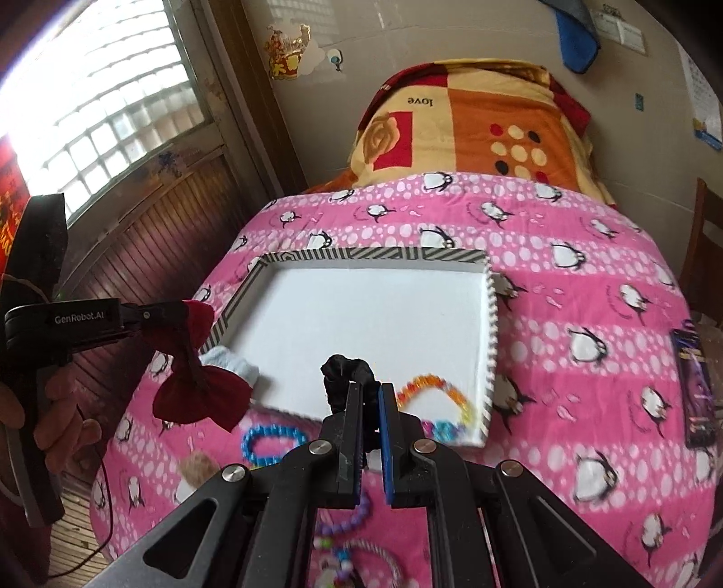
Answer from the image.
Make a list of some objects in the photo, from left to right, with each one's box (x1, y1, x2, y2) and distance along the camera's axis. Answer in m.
1. light blue cloth: [200, 346, 259, 389], 0.294 m
2. white tray: [202, 247, 498, 446], 0.314 m
3. beaded bracelet: [241, 425, 308, 468], 0.246 m
4. orange patterned blanket: [308, 59, 613, 204], 0.405 m
5. beaded bracelet: [315, 490, 371, 537], 0.188 m
6. beaded bracelet: [396, 374, 474, 442], 0.220 m

